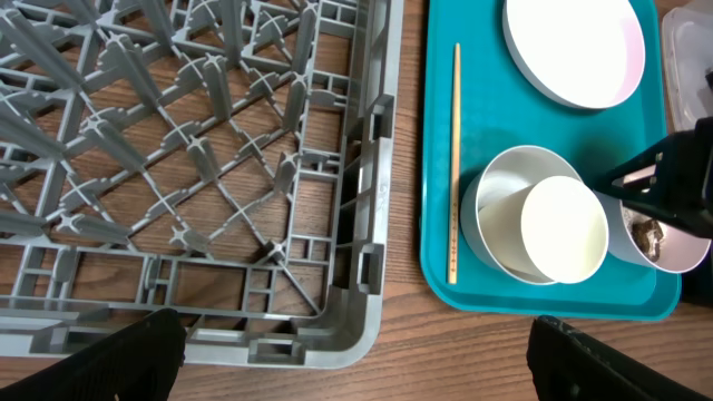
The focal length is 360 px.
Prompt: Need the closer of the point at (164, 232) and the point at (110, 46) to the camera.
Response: The point at (110, 46)

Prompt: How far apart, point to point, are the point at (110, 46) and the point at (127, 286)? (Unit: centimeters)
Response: 16.1 cm

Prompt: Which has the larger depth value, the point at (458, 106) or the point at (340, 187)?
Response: The point at (458, 106)

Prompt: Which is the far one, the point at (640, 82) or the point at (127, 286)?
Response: The point at (640, 82)

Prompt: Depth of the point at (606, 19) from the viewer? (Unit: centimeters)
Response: 42.8 cm

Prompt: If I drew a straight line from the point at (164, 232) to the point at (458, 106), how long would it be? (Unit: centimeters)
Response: 28.4 cm

